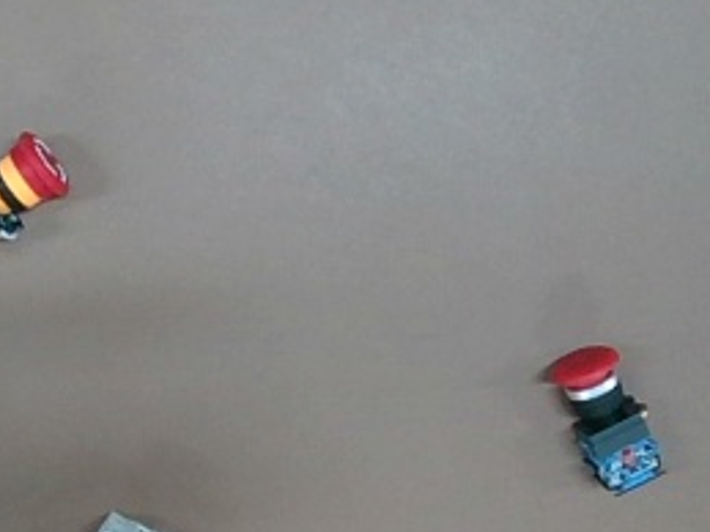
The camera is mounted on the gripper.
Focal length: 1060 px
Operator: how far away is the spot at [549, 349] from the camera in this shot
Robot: 61.1 cm
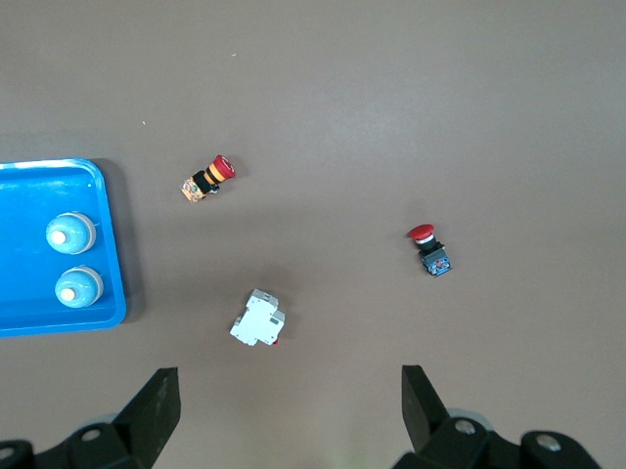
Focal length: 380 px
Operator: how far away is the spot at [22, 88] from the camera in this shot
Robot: 54.9 cm
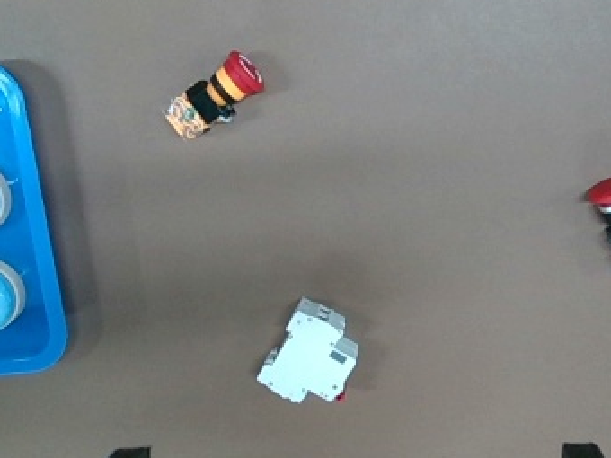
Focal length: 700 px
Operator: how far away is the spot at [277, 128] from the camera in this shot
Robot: 59.0 cm
